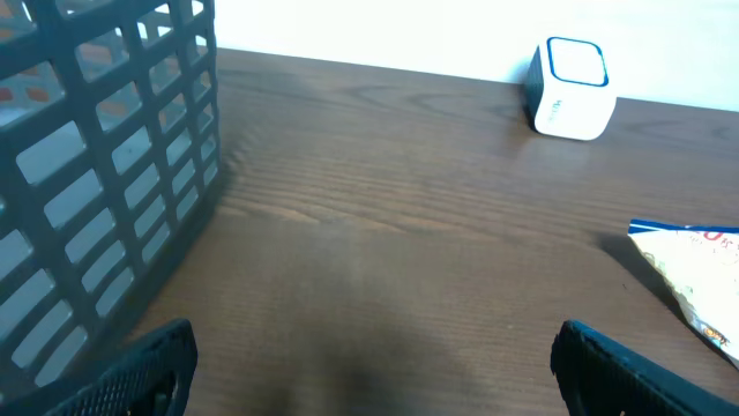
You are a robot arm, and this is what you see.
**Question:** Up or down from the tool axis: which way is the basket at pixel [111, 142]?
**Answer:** up

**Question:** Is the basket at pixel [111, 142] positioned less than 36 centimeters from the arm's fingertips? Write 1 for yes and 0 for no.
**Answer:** 1

